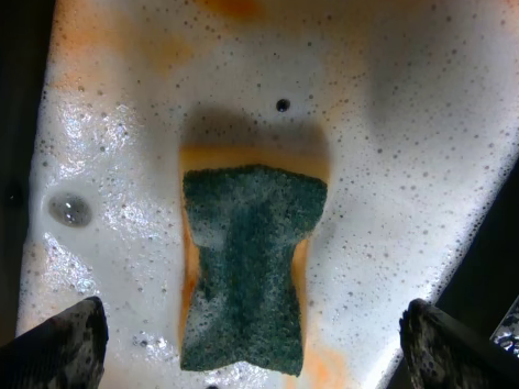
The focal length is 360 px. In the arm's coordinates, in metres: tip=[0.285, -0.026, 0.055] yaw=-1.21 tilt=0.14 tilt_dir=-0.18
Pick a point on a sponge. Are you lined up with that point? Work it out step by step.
Sponge: pixel (253, 200)
Where the gripper would land: (244, 250)
Gap right in the picture ≈ 0.003 m
Gap up in the picture ≈ 0.019 m
Picture right, in the arm's axes = (cos(yaw), sin(yaw)) = (cos(-1.21), sin(-1.21)) = (0.353, -0.936)
Picture up, in the arm's axes = (-sin(yaw), cos(yaw)) = (0.936, 0.353)
Move = gap right · picture right + gap up · picture up = 0.003 · (0.353, -0.936) + 0.019 · (0.936, 0.353) = (0.019, 0.004) m
Target = tip + move = (0.285, -0.026) + (0.019, 0.004) = (0.304, -0.022) m
Length of the move = √(0.019² + 0.004²) = 0.019 m
Lined up (within 0.02 m)? 0.019 < 0.02, so yes
